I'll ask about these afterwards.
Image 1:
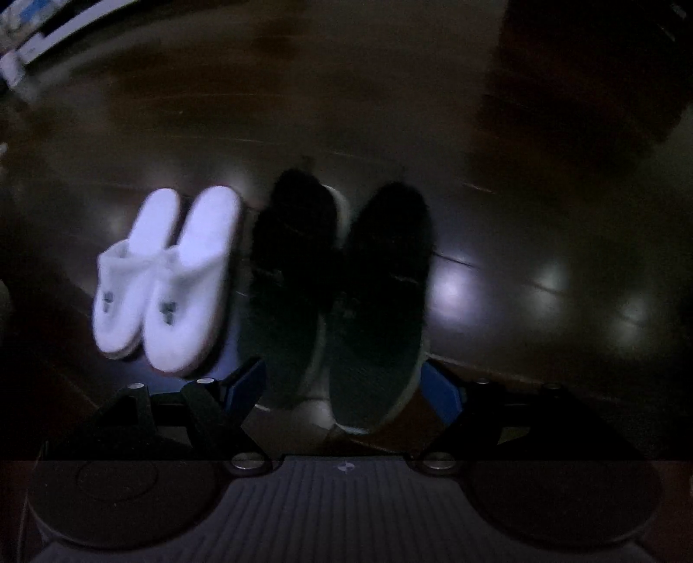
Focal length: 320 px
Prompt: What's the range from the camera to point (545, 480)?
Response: around 1.9 inches

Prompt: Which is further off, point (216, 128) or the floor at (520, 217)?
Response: point (216, 128)

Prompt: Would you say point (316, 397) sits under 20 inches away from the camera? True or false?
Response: true

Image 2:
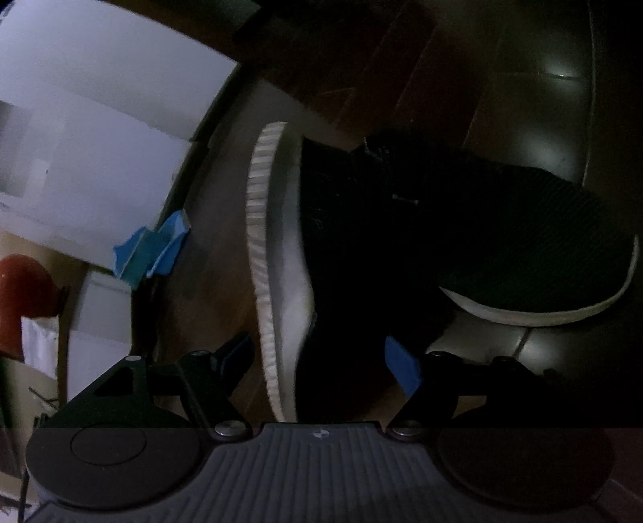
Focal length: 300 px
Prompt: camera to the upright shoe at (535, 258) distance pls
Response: around 4.7 inches

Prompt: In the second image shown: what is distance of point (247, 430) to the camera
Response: around 2.3 inches

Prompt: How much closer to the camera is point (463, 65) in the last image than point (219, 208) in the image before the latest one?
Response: 8.4 inches

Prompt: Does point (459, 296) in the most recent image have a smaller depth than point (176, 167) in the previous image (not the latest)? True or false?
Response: true

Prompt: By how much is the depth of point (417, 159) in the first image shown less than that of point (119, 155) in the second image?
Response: 17.2 inches

